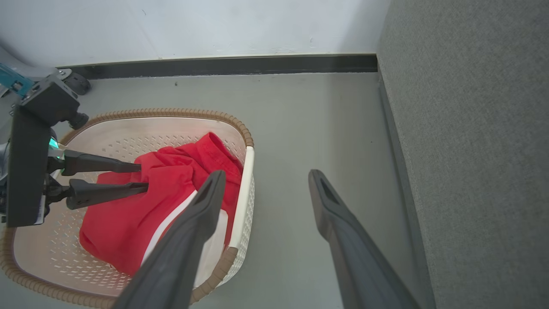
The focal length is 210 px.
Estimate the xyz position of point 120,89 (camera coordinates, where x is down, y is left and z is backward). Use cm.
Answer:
(-22.6, 43.5, -56.5)

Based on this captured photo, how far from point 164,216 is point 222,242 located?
0.08 metres

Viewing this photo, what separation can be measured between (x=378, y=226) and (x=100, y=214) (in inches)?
16.01

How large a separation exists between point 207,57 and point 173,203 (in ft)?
1.34

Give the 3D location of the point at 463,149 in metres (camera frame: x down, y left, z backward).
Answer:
(-0.017, -0.153, -0.164)

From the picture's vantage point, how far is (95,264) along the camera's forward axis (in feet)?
0.95

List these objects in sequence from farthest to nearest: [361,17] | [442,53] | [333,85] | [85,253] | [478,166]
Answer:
1. [333,85]
2. [361,17]
3. [85,253]
4. [442,53]
5. [478,166]

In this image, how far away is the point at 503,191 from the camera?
0.416 feet

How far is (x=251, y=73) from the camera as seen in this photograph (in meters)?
0.53

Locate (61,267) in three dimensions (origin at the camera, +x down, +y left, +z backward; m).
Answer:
(0.123, 0.271, -0.245)

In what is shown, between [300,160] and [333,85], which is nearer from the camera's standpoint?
[300,160]

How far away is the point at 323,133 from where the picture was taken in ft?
1.40

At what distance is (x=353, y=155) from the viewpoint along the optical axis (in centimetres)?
39.3

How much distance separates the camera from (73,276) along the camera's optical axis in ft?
0.77

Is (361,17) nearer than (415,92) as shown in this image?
No

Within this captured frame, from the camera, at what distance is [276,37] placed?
45.2cm

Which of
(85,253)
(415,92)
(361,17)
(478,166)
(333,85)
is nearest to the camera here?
(478,166)

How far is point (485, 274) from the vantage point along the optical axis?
5.28 inches

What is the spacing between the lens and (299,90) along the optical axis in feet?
1.60

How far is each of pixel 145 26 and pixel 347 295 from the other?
2.073ft

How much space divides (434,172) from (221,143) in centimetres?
26.9

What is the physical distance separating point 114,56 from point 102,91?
0.351ft

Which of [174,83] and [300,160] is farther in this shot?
[174,83]
